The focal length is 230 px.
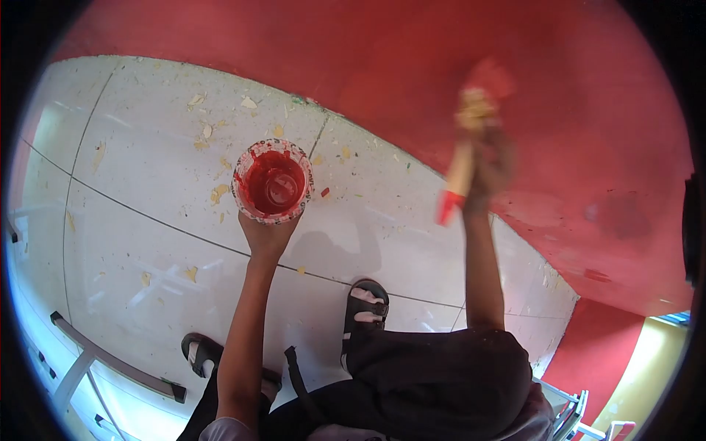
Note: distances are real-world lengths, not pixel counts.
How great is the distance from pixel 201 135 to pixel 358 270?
0.63m

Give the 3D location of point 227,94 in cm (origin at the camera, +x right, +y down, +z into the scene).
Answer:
(-25.0, -26.8, 33.9)

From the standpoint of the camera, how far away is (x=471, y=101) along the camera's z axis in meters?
0.19

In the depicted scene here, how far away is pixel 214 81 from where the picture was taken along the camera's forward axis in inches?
12.55

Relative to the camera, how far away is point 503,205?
54.4 cm

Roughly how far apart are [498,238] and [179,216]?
3.025 ft

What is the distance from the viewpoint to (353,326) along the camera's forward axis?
1.470 ft

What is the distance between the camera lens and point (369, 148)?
0.47 m

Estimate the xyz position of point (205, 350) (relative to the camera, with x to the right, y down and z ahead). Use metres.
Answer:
(-0.305, 0.249, 0.345)

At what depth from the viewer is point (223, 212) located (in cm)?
37.3

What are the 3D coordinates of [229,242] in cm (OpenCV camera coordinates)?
(-23.4, 2.4, 38.5)

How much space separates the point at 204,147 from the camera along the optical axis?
34.2cm

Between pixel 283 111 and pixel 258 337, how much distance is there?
404mm

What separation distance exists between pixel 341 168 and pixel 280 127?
15.0 centimetres

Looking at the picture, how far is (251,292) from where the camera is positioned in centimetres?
28.4

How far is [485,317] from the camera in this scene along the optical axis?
0.30 m
